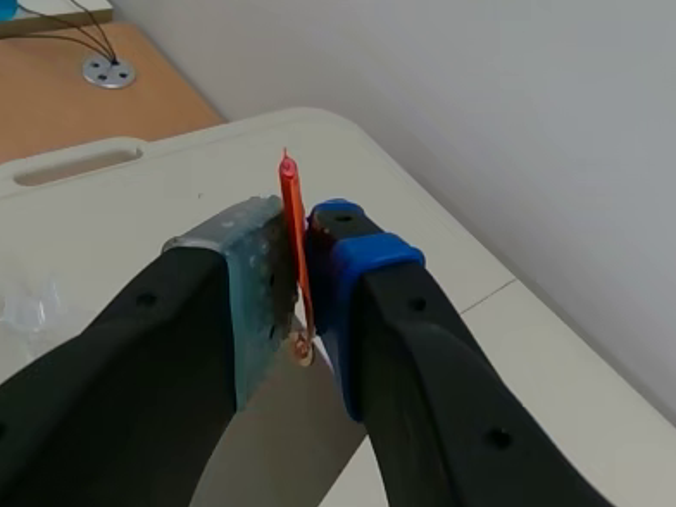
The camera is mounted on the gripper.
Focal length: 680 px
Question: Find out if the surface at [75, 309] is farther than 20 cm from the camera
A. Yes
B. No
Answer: A

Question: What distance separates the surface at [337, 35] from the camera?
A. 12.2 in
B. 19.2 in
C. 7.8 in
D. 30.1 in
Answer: D

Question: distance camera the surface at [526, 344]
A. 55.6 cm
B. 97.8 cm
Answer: A

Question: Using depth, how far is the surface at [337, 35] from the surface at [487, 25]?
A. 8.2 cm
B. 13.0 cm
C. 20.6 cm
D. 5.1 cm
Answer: C

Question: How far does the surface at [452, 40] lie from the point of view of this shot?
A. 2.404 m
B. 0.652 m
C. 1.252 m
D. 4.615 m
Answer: B

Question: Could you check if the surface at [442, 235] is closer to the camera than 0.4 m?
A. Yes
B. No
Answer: B

